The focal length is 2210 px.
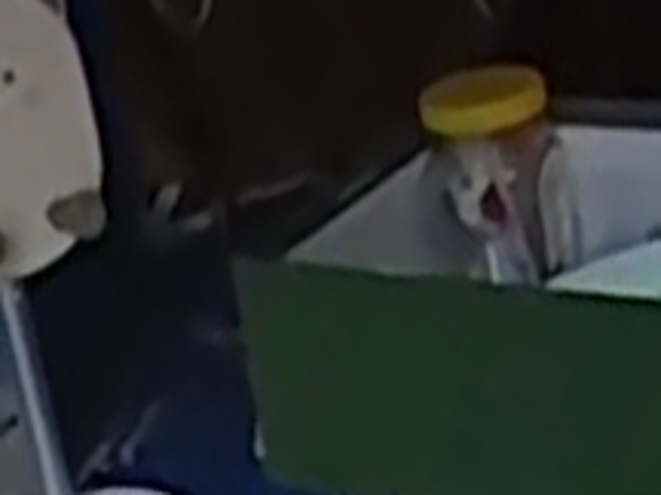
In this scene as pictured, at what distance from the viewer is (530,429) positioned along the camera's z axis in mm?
836

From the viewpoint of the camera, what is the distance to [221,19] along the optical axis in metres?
1.550

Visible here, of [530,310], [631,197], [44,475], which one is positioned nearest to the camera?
[530,310]

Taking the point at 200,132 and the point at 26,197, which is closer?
the point at 26,197

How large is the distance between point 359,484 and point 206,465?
0.262 feet

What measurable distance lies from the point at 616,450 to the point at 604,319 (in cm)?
5.8

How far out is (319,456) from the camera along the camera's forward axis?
0.945 meters

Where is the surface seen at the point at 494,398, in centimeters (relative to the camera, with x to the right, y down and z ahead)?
(6.2, 5.8, 84.1)

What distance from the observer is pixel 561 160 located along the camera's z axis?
1.073 metres

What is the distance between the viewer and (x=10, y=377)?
92.1 centimetres

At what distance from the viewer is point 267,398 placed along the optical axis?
0.952 metres

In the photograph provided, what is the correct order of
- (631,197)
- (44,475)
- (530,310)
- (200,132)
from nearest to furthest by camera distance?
(530,310), (44,475), (631,197), (200,132)

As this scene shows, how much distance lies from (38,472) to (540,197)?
0.285 meters

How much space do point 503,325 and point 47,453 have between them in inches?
8.42

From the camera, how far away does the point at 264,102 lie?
1.577 meters

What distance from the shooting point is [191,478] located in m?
0.969

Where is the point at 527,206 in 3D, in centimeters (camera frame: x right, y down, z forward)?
(9.4, -2.0, 105.5)

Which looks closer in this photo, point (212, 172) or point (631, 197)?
point (631, 197)

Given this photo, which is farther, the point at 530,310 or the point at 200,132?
the point at 200,132

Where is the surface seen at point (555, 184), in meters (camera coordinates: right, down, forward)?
(0.109, -0.031, 1.067)

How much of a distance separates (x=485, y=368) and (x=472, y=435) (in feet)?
0.136

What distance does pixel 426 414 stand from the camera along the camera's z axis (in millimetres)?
880

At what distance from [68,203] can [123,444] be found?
0.572 ft
